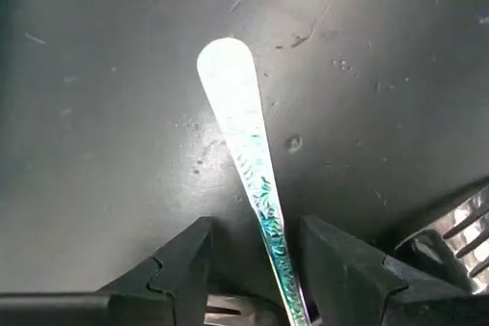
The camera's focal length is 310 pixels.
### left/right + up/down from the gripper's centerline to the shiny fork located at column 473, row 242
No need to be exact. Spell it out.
right by seven centimetres / down by zero centimetres

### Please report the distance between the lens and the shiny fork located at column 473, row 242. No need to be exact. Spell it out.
ten centimetres

